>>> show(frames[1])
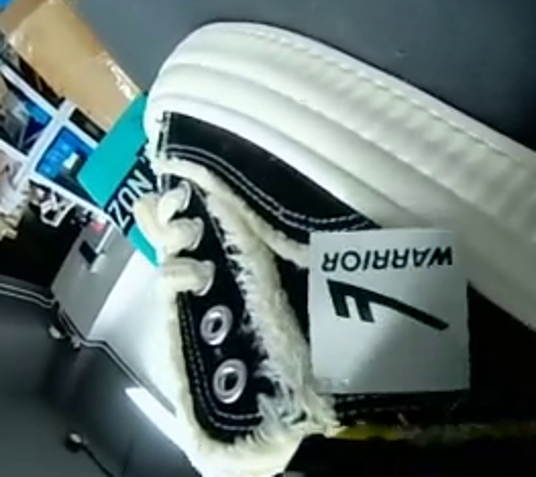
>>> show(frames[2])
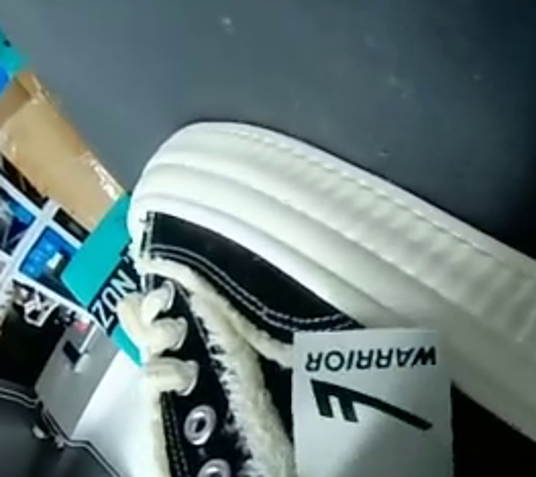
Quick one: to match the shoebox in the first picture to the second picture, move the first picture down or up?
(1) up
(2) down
(2)
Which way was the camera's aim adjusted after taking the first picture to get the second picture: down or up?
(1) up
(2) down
(1)
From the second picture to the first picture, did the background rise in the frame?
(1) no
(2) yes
(2)
